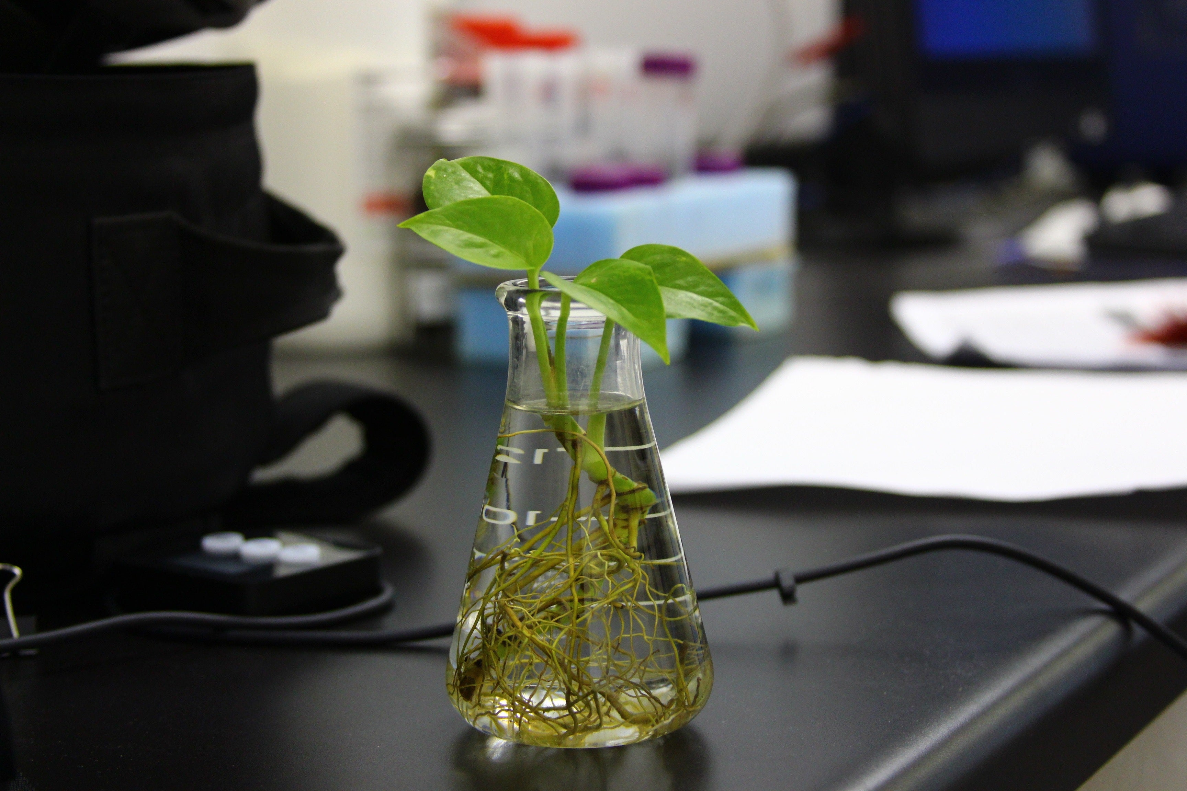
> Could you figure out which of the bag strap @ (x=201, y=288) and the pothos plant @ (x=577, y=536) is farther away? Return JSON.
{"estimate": "bag strap"}
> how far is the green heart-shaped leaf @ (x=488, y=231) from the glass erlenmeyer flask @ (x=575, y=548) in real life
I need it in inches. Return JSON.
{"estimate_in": 3.2}
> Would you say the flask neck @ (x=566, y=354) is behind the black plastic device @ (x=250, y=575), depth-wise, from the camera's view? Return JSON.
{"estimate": false}
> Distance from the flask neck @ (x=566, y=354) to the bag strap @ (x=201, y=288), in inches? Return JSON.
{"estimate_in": 6.4}
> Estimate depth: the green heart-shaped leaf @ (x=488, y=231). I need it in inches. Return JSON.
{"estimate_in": 16.6}
